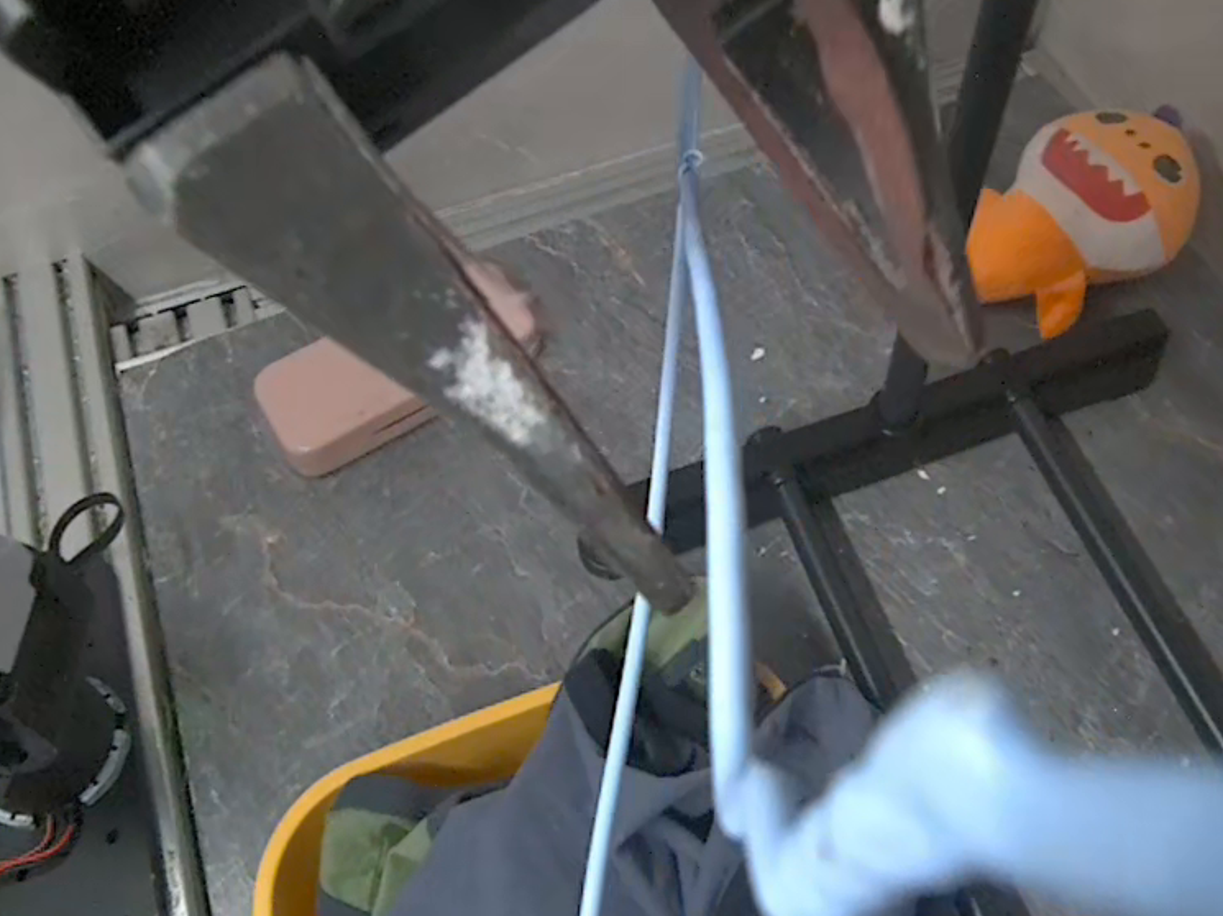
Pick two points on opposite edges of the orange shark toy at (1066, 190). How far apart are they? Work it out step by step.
Real span ≈ 10.7 cm
Opposite edges: (1031, 138), (1126, 278)
Apparent span = sqrt((1126 - 1031)^2 + (278 - 138)^2) = 169 px
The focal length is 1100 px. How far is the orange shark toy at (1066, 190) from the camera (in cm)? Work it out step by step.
Depth = focal length * real span / apparent span = 1100 * 10.7 / 169 = 69.6 cm
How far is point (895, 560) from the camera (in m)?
0.640
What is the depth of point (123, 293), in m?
0.739
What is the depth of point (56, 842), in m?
0.523
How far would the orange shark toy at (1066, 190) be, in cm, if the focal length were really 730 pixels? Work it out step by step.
Depth = focal length * real span / apparent span = 730 * 10.7 / 169 = 46.2 cm
